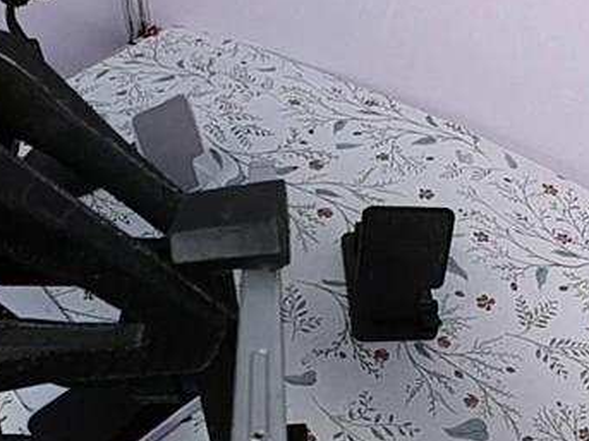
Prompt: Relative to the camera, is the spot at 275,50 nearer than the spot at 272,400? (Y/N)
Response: N

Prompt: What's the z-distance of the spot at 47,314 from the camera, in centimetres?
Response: 45.5

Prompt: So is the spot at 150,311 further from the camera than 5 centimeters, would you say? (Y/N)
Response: Y

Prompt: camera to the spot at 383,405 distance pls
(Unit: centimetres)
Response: 40.6

